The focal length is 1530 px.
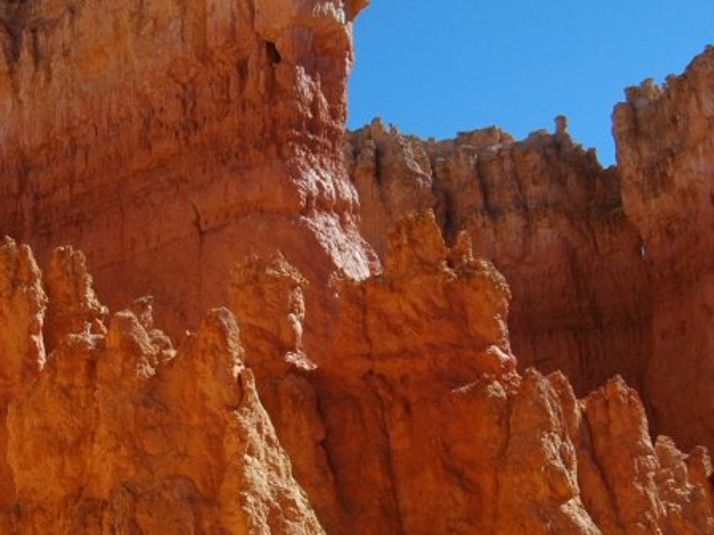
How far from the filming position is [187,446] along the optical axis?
9978 mm

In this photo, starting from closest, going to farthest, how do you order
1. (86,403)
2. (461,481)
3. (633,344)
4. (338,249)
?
(86,403), (461,481), (338,249), (633,344)

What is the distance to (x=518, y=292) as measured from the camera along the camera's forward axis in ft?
126

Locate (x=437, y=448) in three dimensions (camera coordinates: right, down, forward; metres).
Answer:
(0.69, 1.55, 13.18)

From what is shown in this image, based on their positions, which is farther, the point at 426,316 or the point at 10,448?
the point at 426,316

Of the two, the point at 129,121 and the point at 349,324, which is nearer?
the point at 349,324

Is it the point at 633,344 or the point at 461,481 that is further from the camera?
the point at 633,344

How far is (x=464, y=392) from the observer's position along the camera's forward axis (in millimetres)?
13328

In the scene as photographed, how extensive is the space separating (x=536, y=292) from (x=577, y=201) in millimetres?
2858

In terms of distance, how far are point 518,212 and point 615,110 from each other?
345cm

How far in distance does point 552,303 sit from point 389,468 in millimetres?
25531

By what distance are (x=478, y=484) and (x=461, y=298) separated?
186 centimetres

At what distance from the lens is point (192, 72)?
27.4m

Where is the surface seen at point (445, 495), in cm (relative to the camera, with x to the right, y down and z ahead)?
(74, 193, 1292)

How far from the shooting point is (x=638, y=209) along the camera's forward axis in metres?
36.8

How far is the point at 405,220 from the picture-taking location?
14.5 metres

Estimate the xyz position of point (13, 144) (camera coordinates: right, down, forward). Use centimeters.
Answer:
(-687, -249, 3029)

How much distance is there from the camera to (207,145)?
88.0 feet

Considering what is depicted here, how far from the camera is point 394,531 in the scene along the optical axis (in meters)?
12.9

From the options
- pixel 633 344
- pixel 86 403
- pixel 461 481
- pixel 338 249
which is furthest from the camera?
pixel 633 344

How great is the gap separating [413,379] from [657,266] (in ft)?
78.6

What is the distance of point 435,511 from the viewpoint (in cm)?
1288

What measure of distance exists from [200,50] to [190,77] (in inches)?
20.0
